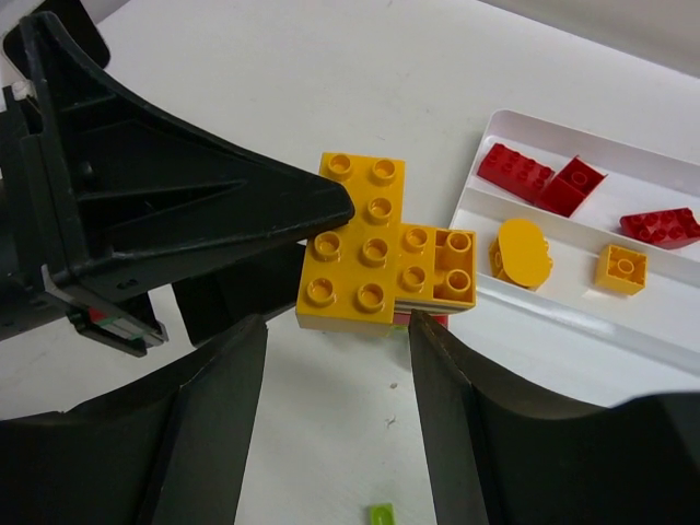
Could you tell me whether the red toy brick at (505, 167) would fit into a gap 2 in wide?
yes
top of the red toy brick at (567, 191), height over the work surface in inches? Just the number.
1.8
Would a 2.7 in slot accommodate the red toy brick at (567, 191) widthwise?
yes
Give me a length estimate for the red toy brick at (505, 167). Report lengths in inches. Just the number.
2.3
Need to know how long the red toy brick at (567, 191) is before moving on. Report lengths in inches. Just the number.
2.1
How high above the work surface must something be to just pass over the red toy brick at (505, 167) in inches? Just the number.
1.0
